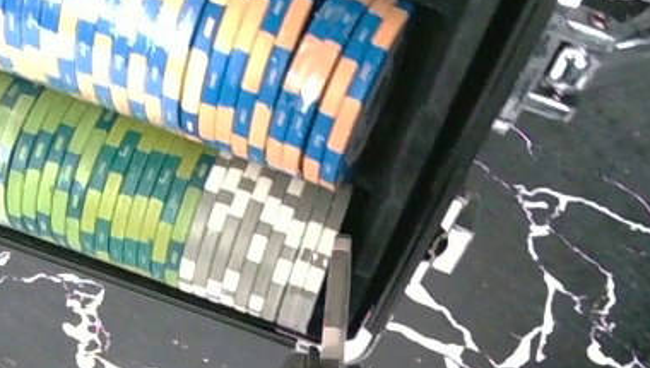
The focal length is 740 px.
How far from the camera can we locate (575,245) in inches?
7.66

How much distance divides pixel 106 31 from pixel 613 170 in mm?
119

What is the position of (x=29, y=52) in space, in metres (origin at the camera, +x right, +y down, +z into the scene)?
(-0.053, -0.023, 0.138)

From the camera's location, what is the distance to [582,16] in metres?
0.127

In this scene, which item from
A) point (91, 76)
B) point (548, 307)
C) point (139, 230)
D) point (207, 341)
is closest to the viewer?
point (91, 76)

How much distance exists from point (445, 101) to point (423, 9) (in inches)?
0.82

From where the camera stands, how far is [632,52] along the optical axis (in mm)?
139

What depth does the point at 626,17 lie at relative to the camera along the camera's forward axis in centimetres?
15.7

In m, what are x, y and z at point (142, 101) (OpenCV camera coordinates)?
(-0.033, -0.015, 0.140)

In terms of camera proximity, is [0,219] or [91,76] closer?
[91,76]

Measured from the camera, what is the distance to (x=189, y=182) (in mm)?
159

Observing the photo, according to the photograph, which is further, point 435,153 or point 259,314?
point 259,314

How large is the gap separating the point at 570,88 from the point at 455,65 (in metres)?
0.025

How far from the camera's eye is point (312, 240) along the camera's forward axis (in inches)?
6.20

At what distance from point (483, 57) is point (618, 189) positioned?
70mm

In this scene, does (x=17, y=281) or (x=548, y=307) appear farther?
(x=17, y=281)

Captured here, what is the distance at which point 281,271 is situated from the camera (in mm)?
159

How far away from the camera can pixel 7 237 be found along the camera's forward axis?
0.190 metres

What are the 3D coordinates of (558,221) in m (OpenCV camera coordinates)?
(0.061, 0.010, 0.191)

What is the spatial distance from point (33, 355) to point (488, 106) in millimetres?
218

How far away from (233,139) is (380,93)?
0.094ft

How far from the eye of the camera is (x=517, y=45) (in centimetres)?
12.9

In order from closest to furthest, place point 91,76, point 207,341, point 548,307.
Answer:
point 91,76 → point 548,307 → point 207,341
